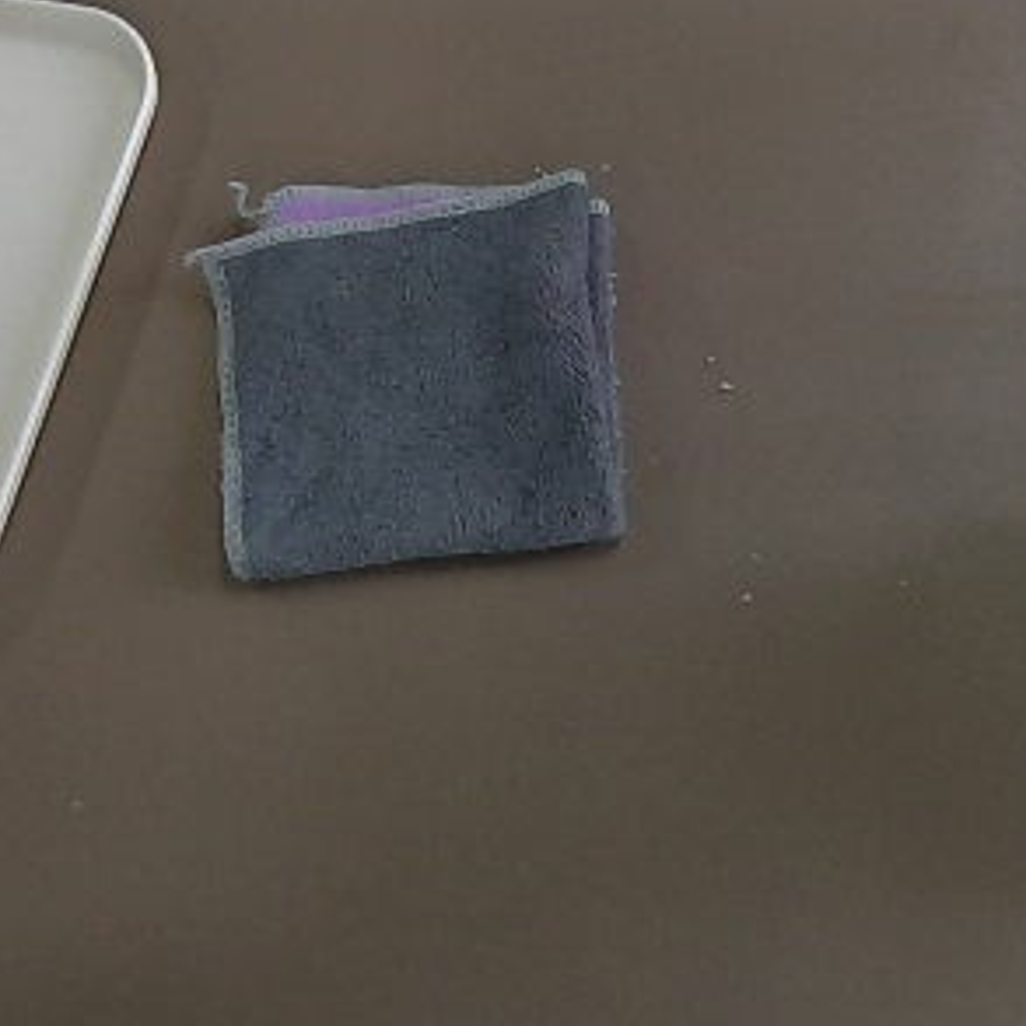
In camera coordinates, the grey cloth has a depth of 52 centimetres.
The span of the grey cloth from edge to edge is 13 centimetres.
